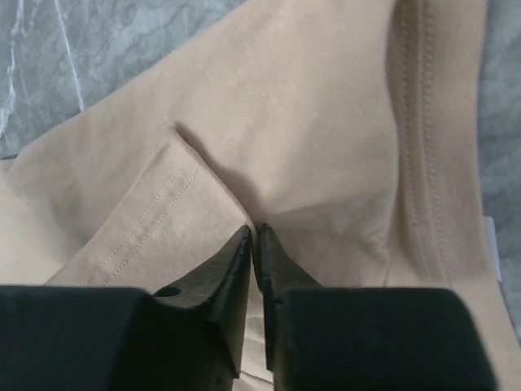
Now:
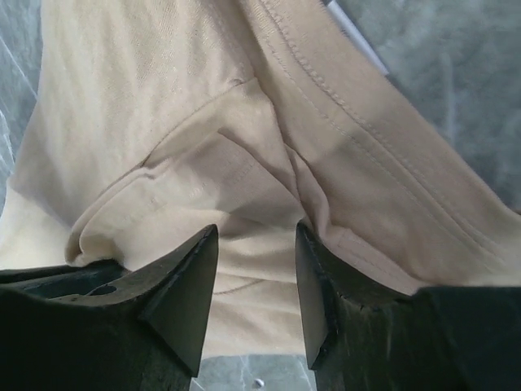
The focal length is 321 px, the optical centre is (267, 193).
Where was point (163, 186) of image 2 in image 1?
hidden
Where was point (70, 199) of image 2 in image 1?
[84, 224]
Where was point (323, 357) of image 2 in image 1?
on the gripper
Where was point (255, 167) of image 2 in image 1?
hidden
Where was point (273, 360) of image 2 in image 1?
out of view
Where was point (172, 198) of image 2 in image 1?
hidden
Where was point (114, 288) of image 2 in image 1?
on the gripper
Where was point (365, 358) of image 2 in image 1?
on the gripper
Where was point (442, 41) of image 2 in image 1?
out of view
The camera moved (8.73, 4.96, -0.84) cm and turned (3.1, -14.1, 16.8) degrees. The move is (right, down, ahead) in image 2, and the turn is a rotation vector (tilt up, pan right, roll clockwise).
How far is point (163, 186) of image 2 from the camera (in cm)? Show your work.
In image 1: hidden, so can't triangulate
Depth by eye ≈ 15.9 cm
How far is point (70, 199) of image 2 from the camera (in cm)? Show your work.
In image 1: (84, 224)
Lens distortion: small
Without the rotation = (84, 224) rotated by (-3.1, 14.1, -16.8) degrees = (192, 274)
Parallax in x = 192 - 70 = 122 px
Pixels from centre = 192 - 267 = -75 px
Depth = (focal length × move right - pixels from centre × move ahead) / parallax = (321 × 8.73 - (-75) × (-0.84)) / 122 = (2802.33 - 63) / 122 = 2739.33 / 122 = 22.5 cm
